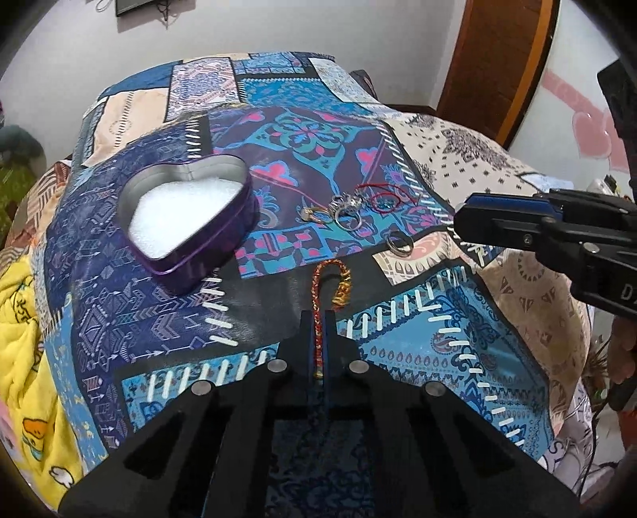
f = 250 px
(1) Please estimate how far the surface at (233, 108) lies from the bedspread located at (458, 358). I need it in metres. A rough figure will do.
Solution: About 0.32 metres.
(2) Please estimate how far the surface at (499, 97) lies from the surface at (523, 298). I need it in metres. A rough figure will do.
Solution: About 1.93 metres.
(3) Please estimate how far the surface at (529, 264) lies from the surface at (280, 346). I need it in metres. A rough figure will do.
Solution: About 0.20 metres.
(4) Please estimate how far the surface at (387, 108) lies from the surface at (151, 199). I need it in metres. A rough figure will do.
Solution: About 0.56 metres.
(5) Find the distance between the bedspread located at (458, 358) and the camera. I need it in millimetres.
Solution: About 111 millimetres.
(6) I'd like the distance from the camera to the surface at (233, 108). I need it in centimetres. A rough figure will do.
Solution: About 24 centimetres.
